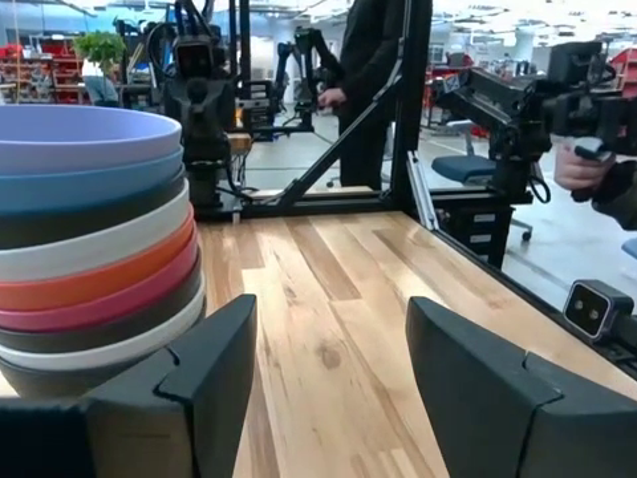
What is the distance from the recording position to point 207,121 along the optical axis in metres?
0.555

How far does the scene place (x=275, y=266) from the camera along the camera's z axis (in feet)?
1.900

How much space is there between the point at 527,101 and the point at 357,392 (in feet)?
2.218

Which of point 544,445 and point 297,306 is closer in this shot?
point 544,445

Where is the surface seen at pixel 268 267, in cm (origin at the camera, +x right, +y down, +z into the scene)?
(-6.8, 3.8, 57.8)

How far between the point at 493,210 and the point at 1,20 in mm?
5009

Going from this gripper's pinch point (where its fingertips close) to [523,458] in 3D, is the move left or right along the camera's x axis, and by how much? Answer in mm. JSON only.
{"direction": "right", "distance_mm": 23}

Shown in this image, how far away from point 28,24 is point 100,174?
4.967 metres

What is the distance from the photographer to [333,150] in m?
0.753

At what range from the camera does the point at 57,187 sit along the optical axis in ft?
0.678

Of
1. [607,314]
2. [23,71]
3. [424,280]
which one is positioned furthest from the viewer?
[23,71]

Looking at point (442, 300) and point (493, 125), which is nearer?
point (442, 300)

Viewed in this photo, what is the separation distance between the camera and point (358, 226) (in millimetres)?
742

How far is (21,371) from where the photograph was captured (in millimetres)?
242

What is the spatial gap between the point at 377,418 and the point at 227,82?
444 mm

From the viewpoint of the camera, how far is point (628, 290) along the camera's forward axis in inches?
101.17

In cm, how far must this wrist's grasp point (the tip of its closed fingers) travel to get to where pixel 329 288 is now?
41.8

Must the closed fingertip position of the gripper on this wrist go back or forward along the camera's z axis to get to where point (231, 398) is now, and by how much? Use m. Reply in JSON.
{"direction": "back", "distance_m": 0.028}

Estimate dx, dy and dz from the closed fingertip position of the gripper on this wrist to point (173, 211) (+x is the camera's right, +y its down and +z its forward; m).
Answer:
(-0.097, -0.037, 0.159)

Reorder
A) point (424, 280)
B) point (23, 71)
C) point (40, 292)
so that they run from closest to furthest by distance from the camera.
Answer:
point (40, 292), point (424, 280), point (23, 71)

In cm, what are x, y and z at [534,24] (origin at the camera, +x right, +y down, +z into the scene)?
(197.4, -196.7, 401.0)

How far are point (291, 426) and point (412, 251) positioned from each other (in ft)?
1.261

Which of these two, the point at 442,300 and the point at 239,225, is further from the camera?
the point at 239,225

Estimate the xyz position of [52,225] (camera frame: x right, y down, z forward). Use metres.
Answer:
(-0.135, -0.007, 0.211)

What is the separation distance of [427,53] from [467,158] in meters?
2.801

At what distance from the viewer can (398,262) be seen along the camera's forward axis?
0.606 metres

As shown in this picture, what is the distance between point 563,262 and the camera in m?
2.941
